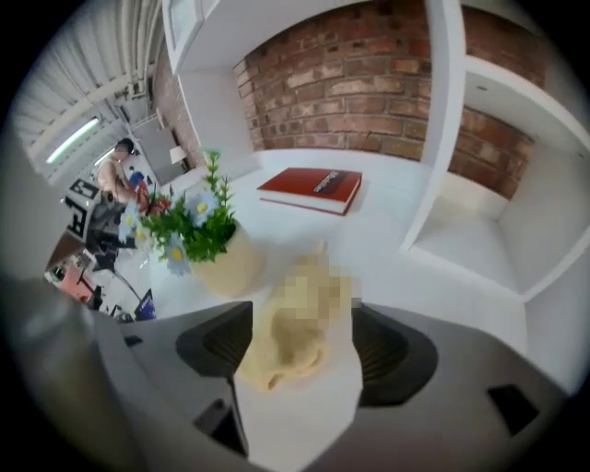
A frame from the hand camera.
<question>Locate a pot with one point.</question>
<answer>(x=230, y=262)</answer>
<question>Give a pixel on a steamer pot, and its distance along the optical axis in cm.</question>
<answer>no steamer pot visible</answer>
